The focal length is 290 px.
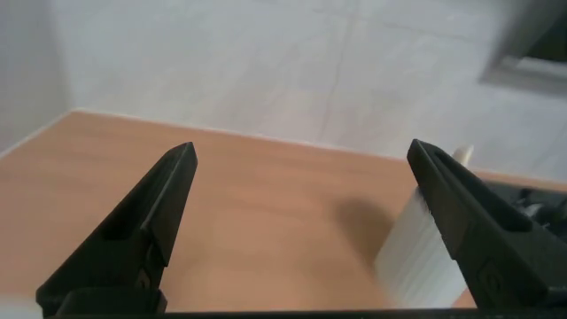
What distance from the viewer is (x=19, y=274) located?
1.413ft

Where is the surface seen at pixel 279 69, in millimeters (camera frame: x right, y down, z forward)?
(-9, -256, 811)

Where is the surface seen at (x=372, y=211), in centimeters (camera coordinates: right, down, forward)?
(21.7, 12.1, 69.9)

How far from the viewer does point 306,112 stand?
885 millimetres

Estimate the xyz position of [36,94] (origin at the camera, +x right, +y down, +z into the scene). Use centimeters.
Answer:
(-61.9, -16.8, 72.3)

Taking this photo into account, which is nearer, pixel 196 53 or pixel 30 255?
pixel 30 255

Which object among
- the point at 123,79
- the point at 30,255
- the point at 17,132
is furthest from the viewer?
the point at 123,79

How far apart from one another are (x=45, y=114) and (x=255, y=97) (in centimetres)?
56.1

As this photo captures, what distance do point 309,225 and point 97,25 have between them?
74.3 cm

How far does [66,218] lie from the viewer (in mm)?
527

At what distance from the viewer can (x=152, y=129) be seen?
0.83 meters

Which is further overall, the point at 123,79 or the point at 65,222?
the point at 123,79

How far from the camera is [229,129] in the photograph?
0.92 metres

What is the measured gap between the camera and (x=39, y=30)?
0.70 metres

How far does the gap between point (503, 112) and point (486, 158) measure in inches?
6.76

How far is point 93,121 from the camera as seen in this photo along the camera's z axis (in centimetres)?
81.2

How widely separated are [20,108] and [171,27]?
16.07 inches

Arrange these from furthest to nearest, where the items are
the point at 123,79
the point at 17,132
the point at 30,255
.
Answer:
1. the point at 123,79
2. the point at 17,132
3. the point at 30,255

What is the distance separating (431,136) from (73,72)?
1.09m

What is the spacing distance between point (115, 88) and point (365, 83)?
2.384 ft

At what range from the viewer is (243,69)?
811mm

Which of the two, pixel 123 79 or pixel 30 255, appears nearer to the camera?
pixel 30 255

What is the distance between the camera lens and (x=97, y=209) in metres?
0.56
